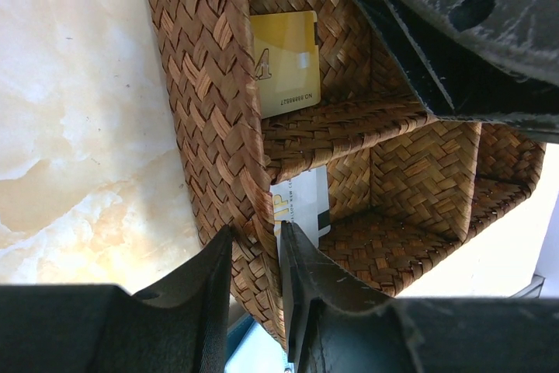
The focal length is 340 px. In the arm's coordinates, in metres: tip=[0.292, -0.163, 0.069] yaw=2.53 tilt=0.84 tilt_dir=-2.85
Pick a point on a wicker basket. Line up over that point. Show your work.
Wicker basket: at (430, 176)
Spot straight below the gripper: (206, 201)
Error right in the image ~ 0.140 m
Error up in the image ~ 0.007 m
Image right, in the arm's axes = (cos(yaw), sin(yaw)) = (cos(2.53), sin(2.53)) = (-0.819, 0.574)
Image up, in the arm's axes = (-sin(yaw), cos(yaw)) = (-0.574, -0.819)
Move = error right * image right + error up * image up = 0.140 * (-0.819, 0.574) + 0.007 * (-0.574, -0.819) = (-0.119, 0.075) m
New position = tip + move = (0.292, -0.163) + (-0.119, 0.075) = (0.173, -0.088) m
Distance to move = sqrt((-0.119)**2 + 0.075**2) = 0.141 m
Lined up to begin with (within 0.02 m)? 0.141 >= 0.02, so no
